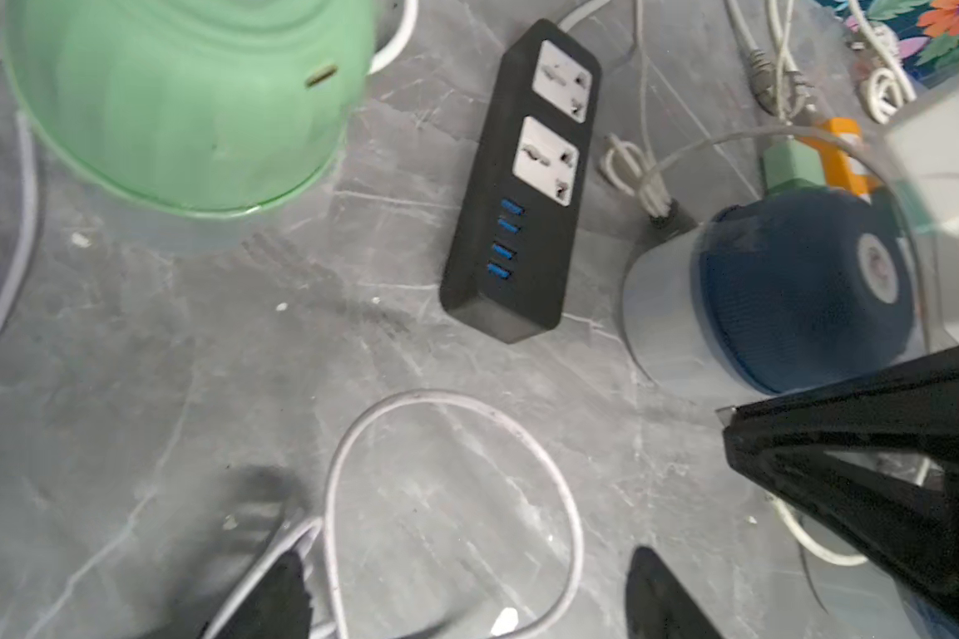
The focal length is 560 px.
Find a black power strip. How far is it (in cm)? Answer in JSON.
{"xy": [518, 189], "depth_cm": 25.8}
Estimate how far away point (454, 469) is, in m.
0.237
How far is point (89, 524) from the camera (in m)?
0.170
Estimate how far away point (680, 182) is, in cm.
37.5
